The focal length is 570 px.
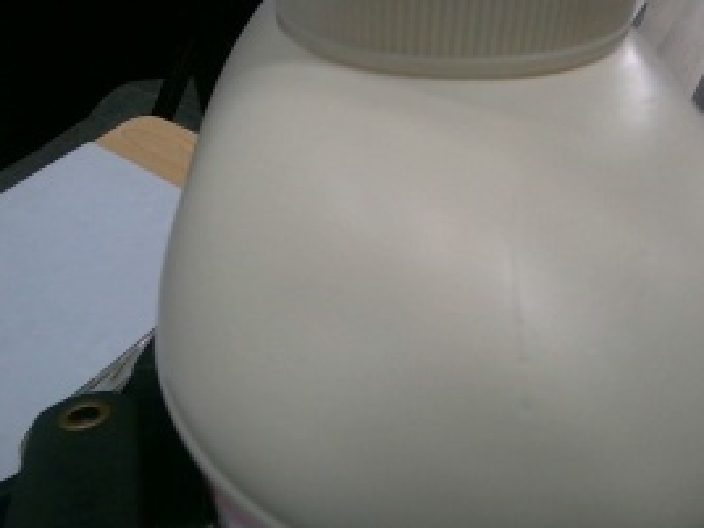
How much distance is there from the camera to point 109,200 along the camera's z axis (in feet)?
1.432

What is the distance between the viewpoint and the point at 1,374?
0.334m

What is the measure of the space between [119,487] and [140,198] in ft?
1.329

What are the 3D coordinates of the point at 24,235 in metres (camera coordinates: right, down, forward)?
(-0.236, -0.021, 0.413)

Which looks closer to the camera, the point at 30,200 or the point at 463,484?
the point at 463,484

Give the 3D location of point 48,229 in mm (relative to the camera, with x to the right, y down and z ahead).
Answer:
(-221, -25, 417)

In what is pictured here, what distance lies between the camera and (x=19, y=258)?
1.303ft

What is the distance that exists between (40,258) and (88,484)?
381 millimetres

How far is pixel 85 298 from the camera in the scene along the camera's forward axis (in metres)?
0.374

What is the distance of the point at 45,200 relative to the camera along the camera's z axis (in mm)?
437

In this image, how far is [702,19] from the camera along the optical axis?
1972 millimetres

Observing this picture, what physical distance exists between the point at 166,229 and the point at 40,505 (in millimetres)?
371

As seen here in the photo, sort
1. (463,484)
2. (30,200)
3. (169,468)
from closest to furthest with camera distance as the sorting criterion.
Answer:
(463,484)
(169,468)
(30,200)

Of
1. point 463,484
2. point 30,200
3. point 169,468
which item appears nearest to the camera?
point 463,484

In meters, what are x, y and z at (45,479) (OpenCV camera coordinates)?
(-0.036, 0.025, 0.066)

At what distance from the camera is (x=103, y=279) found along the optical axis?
1.260ft

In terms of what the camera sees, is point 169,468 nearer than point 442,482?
No

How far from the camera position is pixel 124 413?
3.08 inches

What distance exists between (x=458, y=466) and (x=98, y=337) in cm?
34.0

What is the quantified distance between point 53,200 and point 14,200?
3.2 centimetres

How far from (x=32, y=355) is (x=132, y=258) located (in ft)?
0.293

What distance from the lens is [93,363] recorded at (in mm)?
338

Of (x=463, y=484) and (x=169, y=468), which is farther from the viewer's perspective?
(x=169, y=468)
